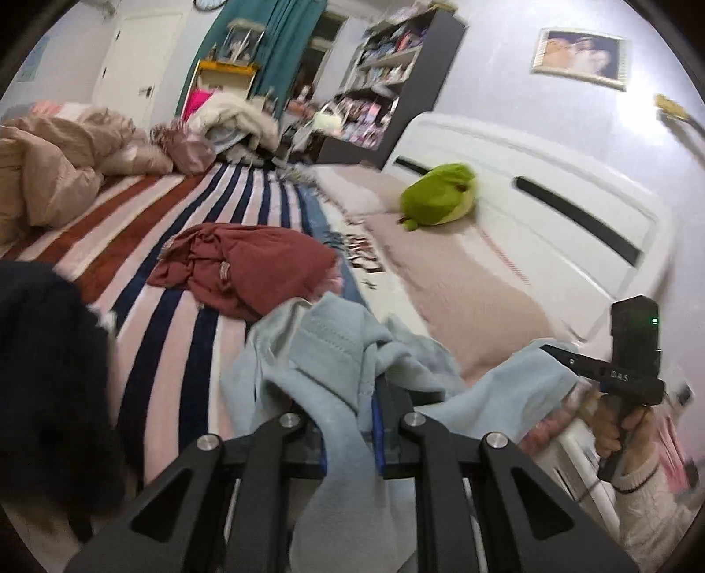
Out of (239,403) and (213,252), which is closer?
(239,403)

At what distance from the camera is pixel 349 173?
1.224 meters

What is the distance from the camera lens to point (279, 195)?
0.939m

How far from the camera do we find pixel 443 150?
1103 mm

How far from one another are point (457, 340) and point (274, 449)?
43.5 cm

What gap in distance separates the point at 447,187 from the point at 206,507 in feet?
2.958

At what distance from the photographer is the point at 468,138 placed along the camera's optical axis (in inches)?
38.51

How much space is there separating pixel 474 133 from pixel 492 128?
10.2 cm

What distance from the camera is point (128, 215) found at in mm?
466

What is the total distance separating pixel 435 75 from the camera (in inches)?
47.52

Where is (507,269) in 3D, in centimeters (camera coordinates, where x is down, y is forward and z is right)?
(-9.0, 74.3, 49.0)

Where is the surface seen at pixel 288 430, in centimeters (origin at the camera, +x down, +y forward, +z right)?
(4.2, 7.6, -2.0)

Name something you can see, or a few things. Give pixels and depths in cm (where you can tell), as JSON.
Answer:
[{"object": "green plush toy", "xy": [438, 194], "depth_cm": 76.5}, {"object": "beige duvet", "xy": [57, 162]}, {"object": "dark navy garment", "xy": [44, 352]}, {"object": "striped blanket", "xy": [176, 318], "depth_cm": 31.5}, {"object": "white headboard", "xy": [573, 206], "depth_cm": 58.7}, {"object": "dark red garment", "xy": [247, 269], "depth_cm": 37.4}]

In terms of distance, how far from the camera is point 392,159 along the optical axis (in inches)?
57.10

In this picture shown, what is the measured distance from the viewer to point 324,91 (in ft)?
7.637

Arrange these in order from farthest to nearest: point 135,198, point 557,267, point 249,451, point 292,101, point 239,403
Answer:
point 292,101
point 557,267
point 135,198
point 239,403
point 249,451

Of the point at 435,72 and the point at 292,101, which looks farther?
the point at 292,101

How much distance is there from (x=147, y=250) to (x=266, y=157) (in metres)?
1.646
